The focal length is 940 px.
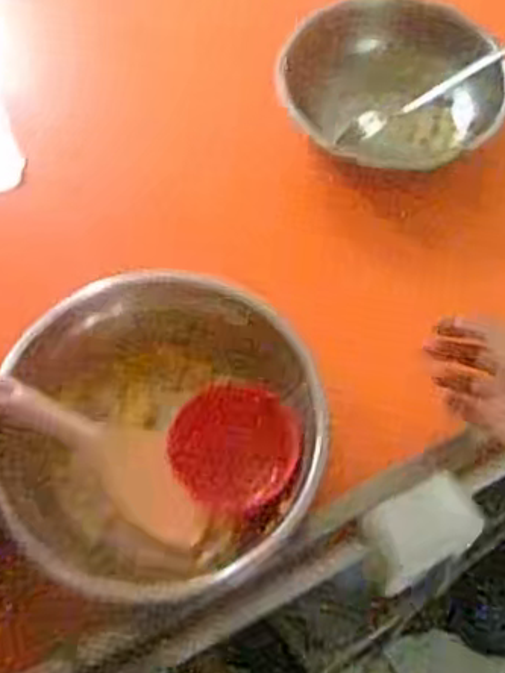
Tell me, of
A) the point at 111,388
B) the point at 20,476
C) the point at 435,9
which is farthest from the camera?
the point at 435,9

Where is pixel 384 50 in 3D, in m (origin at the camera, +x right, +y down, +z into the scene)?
(0.114, -0.248, 0.800)

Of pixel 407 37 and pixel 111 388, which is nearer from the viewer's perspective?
pixel 111 388

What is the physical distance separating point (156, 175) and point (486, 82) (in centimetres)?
31.0

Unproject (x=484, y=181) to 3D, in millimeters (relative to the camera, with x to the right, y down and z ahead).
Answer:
(222, -149, 898)

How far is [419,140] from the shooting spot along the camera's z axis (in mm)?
832

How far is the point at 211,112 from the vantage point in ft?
2.863

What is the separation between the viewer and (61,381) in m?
0.701

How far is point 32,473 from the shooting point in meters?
0.648

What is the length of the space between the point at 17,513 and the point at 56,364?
0.373ft

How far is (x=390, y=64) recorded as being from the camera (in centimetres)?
80.3

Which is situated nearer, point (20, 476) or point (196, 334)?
point (20, 476)

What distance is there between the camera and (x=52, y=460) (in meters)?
0.655

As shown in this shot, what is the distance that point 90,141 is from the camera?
84.8 centimetres

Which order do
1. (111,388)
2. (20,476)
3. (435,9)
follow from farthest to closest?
(435,9) → (111,388) → (20,476)

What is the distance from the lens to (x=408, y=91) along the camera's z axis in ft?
2.660

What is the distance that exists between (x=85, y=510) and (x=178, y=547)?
0.070m

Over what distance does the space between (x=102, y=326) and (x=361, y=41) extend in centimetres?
33.4

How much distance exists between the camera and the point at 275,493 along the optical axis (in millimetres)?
647

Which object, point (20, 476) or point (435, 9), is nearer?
point (20, 476)

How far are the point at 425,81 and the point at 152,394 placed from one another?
1.185 ft

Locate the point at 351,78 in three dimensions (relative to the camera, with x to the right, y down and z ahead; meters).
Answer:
(0.086, -0.225, 0.804)

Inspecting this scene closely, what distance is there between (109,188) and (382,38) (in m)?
0.282
